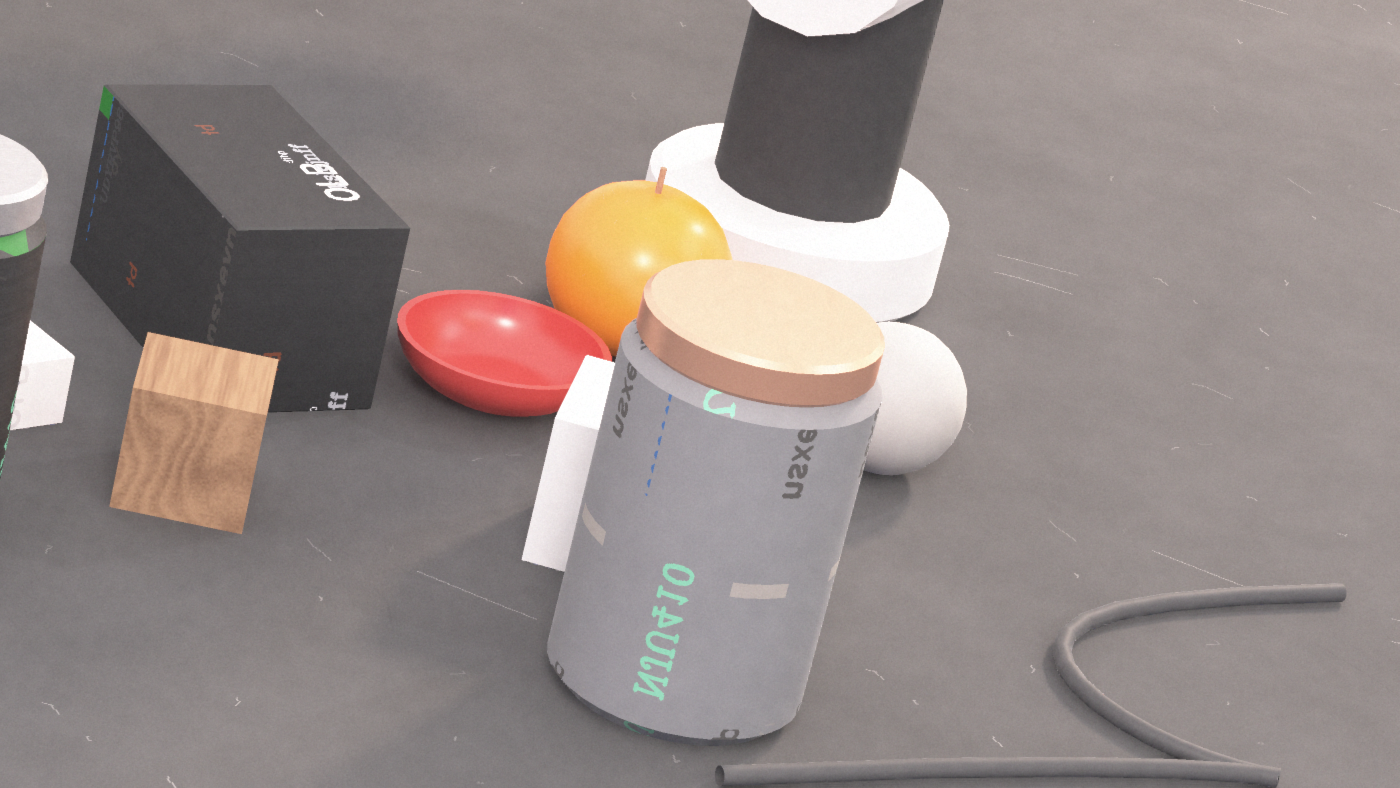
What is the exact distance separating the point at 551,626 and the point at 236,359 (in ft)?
0.492

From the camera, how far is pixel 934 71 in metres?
2.292

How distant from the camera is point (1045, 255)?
6.970 ft

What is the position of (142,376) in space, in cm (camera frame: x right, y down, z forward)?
(-18.7, -0.6, 172.3)

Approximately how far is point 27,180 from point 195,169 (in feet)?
0.608

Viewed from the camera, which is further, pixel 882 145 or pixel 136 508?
pixel 882 145

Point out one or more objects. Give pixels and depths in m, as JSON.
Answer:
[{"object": "jar", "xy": [717, 502], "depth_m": 1.630}]

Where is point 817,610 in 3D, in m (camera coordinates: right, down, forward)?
(0.038, 0.071, 1.671)

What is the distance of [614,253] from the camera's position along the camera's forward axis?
1899mm

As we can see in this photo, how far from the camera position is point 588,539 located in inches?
65.52

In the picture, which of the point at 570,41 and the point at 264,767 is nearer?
the point at 264,767

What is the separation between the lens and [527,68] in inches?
85.97

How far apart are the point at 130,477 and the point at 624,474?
18.8 centimetres

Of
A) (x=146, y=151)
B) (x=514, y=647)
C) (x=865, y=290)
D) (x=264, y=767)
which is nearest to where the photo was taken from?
(x=264, y=767)

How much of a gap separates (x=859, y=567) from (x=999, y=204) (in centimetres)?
37.9

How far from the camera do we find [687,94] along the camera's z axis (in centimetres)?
219.8

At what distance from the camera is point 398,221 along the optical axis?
5.963 ft

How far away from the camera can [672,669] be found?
165.5 cm
